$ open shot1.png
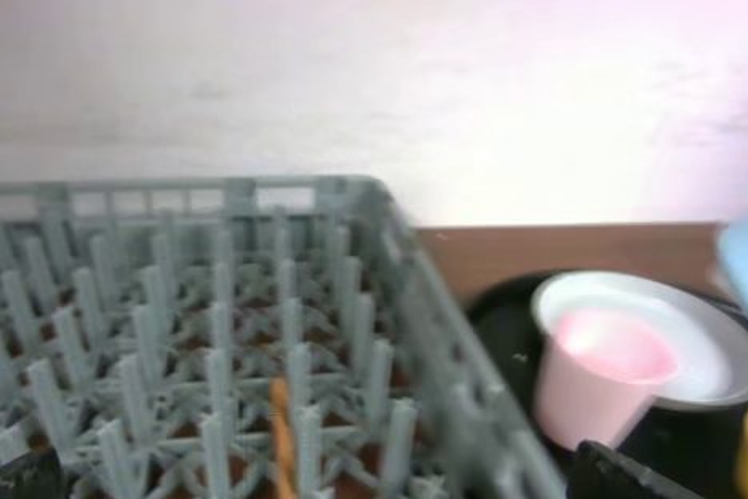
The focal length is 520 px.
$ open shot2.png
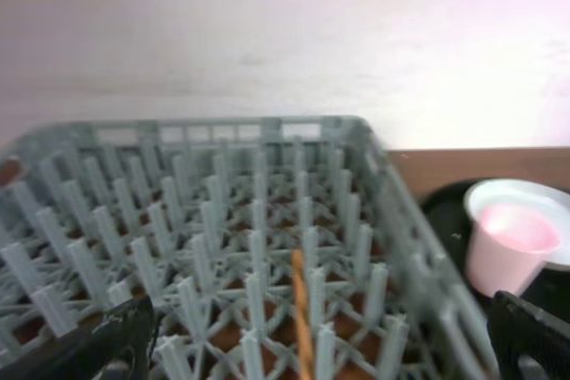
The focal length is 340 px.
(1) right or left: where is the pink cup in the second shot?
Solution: right
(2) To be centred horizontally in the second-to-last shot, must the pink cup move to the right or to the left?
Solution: left
